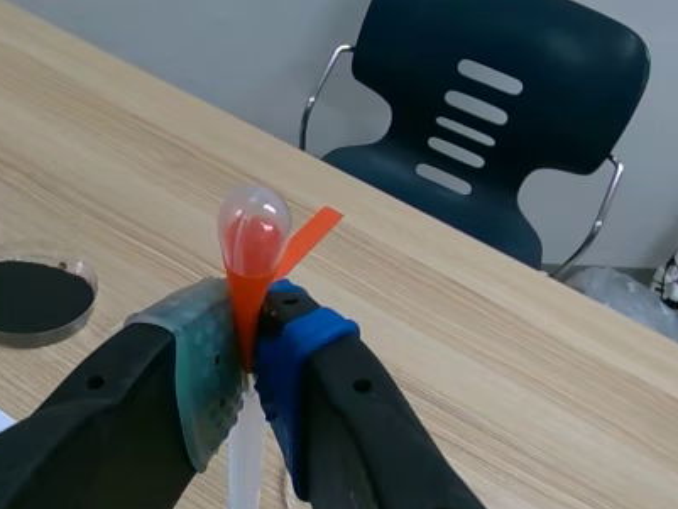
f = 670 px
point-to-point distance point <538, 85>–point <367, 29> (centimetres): 28.3
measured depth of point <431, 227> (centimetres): 61.5
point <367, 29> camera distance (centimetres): 107.3
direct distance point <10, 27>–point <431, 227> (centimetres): 48.2
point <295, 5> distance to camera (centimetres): 117.1
